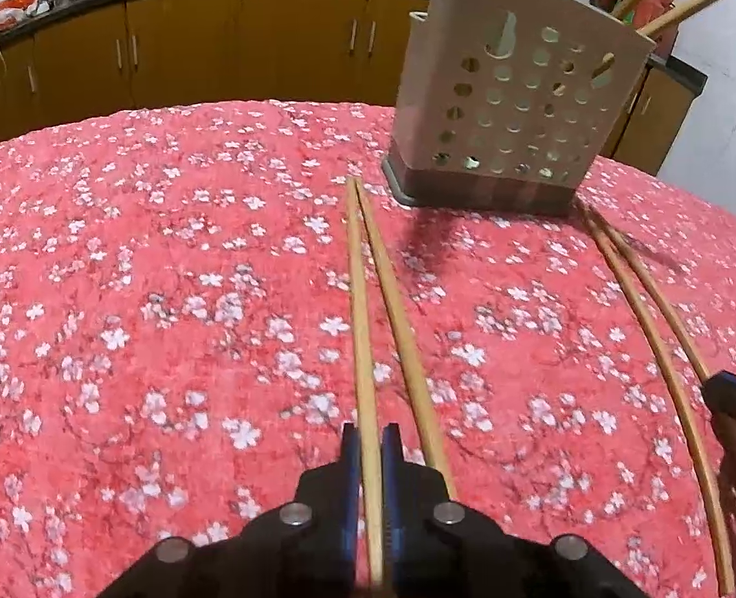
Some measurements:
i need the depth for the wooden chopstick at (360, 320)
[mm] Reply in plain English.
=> Roughly 153 mm from the viewpoint.
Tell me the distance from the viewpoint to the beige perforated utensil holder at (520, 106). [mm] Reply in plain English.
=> Roughly 182 mm from the viewpoint.
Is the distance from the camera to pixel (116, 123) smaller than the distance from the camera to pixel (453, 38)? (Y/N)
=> N
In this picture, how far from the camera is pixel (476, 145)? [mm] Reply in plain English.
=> About 198 mm from the camera.
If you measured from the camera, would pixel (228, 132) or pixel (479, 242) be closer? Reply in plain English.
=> Should be pixel (479, 242).
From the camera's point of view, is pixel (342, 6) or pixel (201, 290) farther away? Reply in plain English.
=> Farther: pixel (342, 6)
